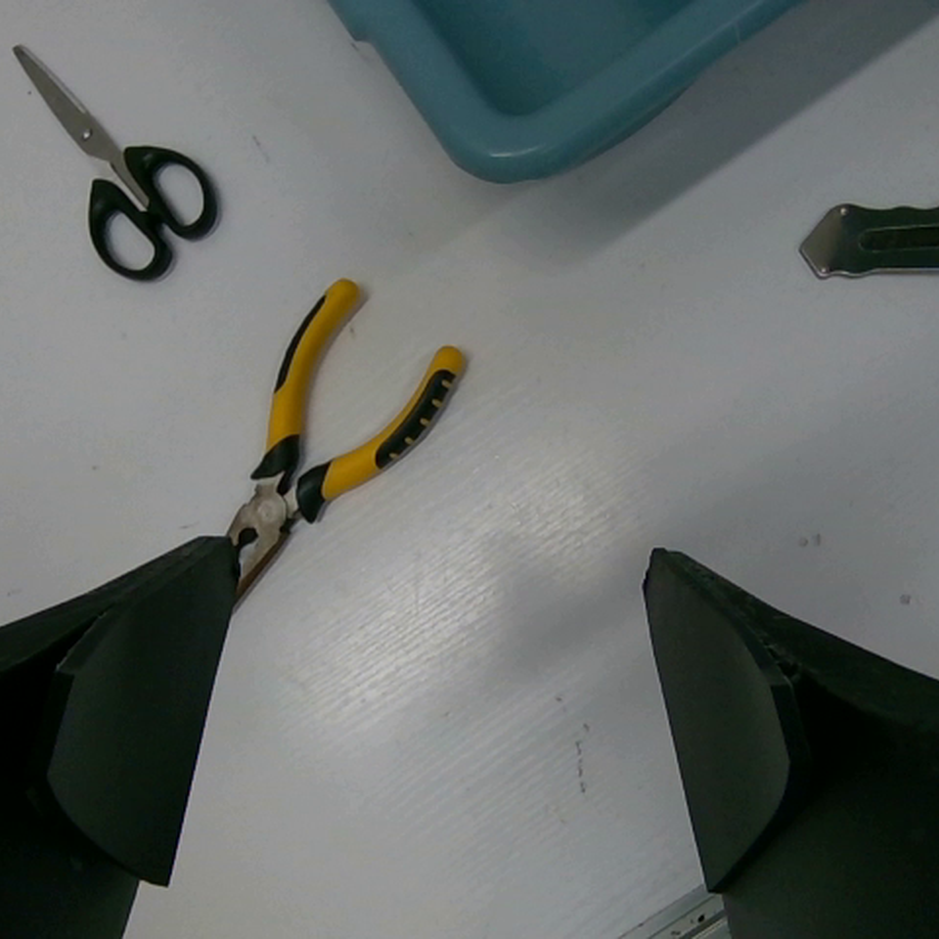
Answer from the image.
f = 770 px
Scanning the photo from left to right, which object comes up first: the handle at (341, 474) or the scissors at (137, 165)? the scissors
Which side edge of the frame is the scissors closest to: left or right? left
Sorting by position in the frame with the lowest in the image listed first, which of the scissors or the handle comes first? the handle
